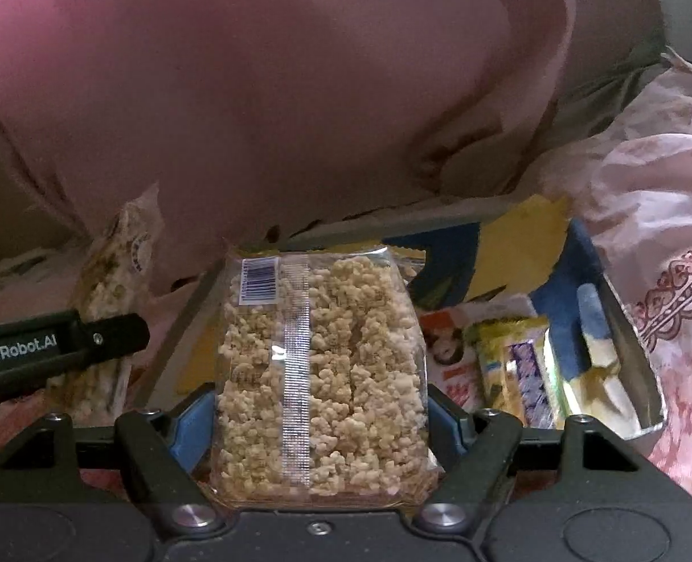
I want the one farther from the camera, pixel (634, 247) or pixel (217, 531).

Pixel (634, 247) lies farther out.

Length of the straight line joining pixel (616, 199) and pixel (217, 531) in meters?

I get 0.420m.

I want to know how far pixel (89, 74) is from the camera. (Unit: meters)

It's 0.492m away.

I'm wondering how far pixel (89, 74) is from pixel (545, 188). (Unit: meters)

They're about 0.638m apart.

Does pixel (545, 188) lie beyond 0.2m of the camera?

Yes

